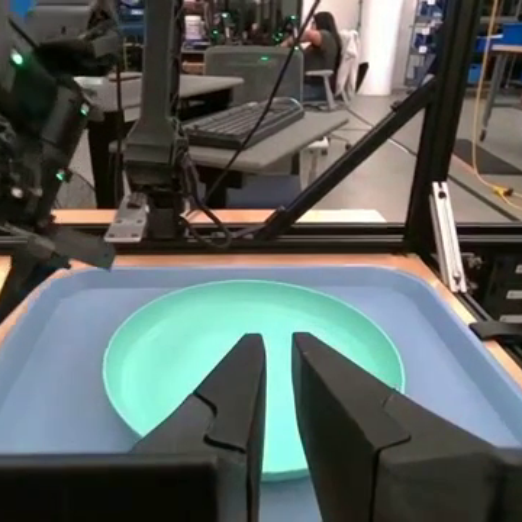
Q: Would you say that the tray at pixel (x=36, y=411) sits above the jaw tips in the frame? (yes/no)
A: No.
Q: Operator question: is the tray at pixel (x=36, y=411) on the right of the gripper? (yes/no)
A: No
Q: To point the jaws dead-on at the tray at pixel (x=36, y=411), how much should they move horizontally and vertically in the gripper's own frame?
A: The gripper should go 16.9 cm to the left and 18.8 cm down.
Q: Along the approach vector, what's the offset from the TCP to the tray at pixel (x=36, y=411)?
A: 22.4 cm from the fingertips.
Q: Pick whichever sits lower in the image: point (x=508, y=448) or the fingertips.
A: In the image, point (x=508, y=448) appears lower than the fingertips.
